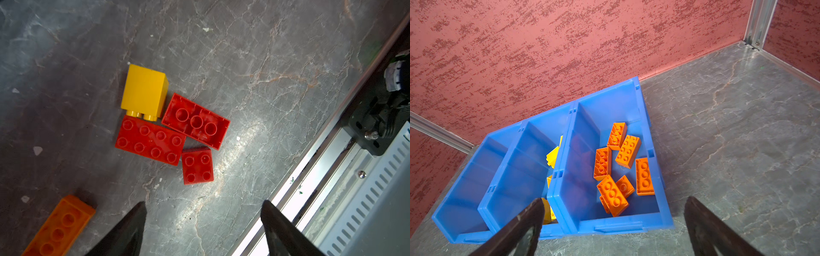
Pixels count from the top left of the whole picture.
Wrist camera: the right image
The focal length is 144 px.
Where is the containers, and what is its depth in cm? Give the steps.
Pixel: (618, 228)
Edges: (552, 175), (655, 152)
Span in pixels = sqrt((655 - 552)^2 + (175 - 152)^2) = 106 px
True span ≈ 16.1 cm
Distance from the camera = focal length * true span / span in pixels = 144 * 16.1 / 106 = 21.9 cm
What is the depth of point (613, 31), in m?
0.395
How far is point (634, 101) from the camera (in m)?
0.332
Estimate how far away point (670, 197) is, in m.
0.247
